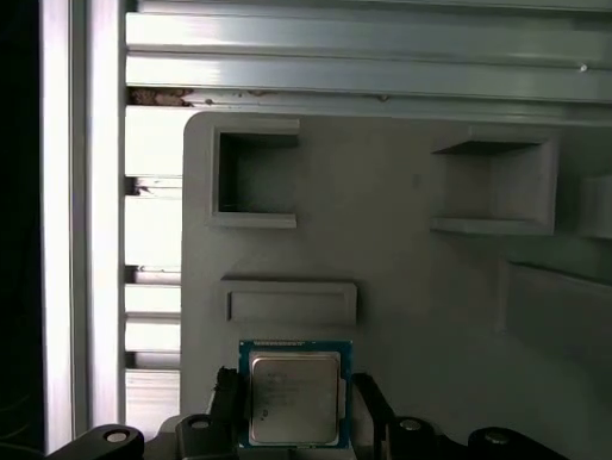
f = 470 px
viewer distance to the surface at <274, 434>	15.3 cm.
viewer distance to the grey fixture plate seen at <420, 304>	21.3 cm.
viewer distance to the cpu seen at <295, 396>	15.3 cm.
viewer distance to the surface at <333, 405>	15.4 cm.
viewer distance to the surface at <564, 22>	21.8 cm.
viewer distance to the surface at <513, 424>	22.0 cm.
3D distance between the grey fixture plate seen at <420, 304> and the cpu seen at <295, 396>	8.3 cm.
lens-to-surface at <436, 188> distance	21.0 cm.
